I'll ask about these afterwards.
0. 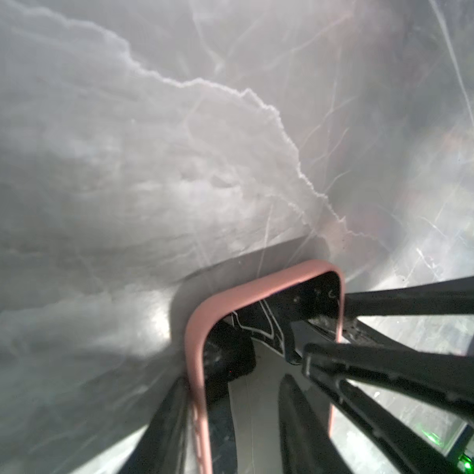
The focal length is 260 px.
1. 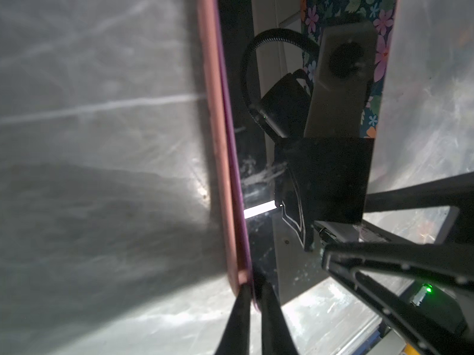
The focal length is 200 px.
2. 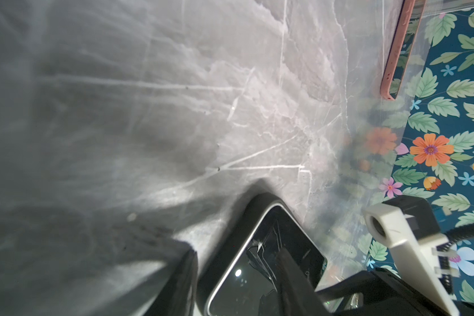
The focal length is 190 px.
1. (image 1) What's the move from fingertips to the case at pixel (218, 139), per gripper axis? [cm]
Left by 1.3 cm, up by 6.8 cm, forward by 0.8 cm
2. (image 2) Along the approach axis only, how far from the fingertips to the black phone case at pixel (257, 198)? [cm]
3.1 cm
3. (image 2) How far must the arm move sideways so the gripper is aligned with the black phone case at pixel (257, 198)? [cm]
Right by 1.4 cm
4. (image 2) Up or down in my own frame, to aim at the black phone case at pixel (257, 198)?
Up
